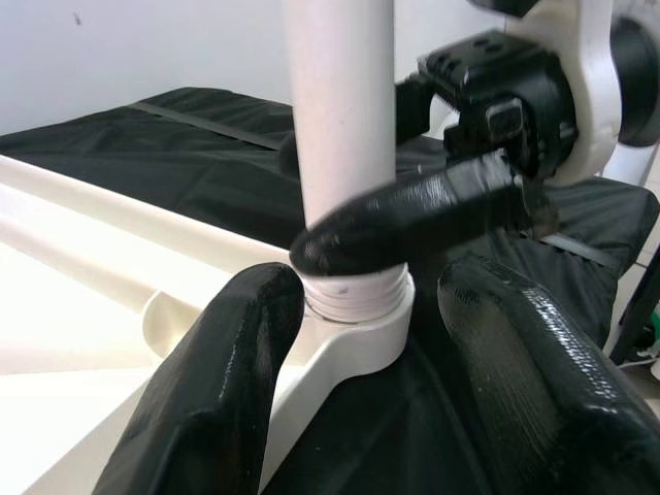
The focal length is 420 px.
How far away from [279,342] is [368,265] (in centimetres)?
6.0

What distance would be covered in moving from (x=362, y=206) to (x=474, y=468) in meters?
0.105

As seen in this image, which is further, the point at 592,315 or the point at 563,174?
the point at 592,315

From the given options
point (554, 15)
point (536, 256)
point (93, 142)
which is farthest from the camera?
point (93, 142)

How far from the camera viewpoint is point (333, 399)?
18.4 cm

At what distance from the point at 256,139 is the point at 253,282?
0.380 metres

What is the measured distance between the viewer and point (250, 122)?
489 millimetres

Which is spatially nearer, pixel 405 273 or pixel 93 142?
pixel 405 273

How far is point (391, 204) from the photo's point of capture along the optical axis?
131mm

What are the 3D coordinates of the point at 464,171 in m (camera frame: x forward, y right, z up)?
(0.132, 0.039, 0.022)

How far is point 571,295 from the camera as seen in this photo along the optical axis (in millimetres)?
236

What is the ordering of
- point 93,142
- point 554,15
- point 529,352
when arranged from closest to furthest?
point 529,352
point 554,15
point 93,142

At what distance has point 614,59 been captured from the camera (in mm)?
138

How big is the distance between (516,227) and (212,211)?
23.4cm

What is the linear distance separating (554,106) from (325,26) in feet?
0.252

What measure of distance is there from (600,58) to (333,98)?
0.082 metres

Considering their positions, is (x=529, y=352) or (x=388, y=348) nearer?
(x=529, y=352)

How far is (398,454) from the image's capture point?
0.528 feet

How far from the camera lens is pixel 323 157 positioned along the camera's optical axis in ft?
0.489

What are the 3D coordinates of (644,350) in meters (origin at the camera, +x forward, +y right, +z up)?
(0.938, 0.668, -0.233)

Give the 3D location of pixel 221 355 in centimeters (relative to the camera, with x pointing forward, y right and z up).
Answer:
(6.4, -1.8, -1.7)

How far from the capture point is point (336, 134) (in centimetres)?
14.4

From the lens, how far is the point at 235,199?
332 mm
